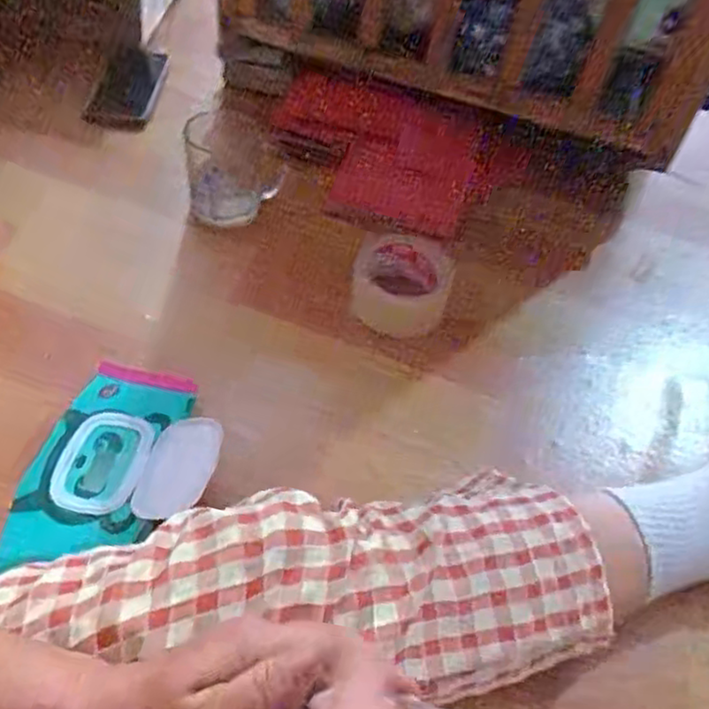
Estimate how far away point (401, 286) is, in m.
0.69
